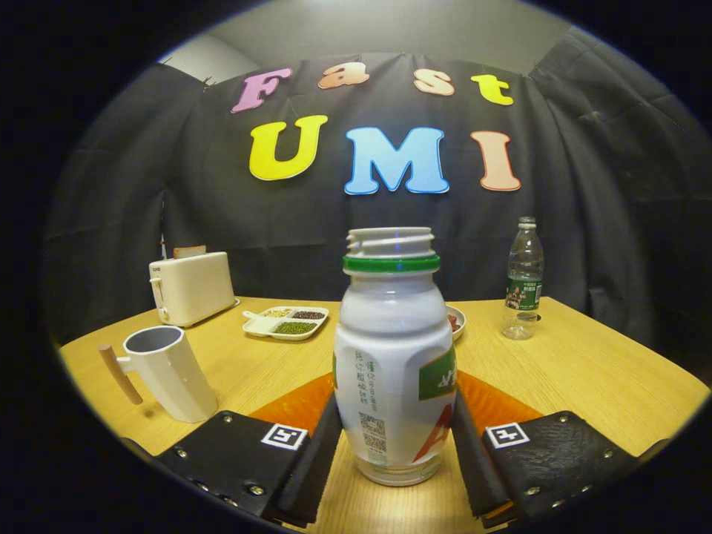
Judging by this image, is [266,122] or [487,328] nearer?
[487,328]

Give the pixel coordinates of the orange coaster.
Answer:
[493,404]

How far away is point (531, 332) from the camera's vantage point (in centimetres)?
31.1

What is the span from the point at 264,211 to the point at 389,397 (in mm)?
782

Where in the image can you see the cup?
(170, 371)

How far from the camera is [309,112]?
0.70 meters

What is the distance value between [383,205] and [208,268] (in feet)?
1.69

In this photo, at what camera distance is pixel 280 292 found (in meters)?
0.76

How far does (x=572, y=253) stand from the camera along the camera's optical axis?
595 millimetres

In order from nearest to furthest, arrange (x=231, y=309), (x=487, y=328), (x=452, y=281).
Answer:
(x=487, y=328)
(x=231, y=309)
(x=452, y=281)

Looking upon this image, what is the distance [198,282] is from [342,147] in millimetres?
607

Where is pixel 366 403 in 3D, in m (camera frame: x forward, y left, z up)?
(0.084, -0.002, -0.063)

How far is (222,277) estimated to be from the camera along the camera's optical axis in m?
0.55

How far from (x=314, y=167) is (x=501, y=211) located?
2.016 ft

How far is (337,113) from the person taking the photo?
2.248ft

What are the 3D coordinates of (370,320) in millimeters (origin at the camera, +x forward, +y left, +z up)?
(83, -5, -21)

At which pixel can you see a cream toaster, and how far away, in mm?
(191,287), 438 mm

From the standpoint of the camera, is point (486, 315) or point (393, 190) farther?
point (393, 190)

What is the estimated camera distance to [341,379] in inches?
3.65

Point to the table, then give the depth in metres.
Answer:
[586,371], 0.175 metres

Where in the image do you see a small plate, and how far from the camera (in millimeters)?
[460,321], 384 millimeters

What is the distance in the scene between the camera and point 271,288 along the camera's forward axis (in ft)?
2.50

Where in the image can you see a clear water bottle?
[524, 278]
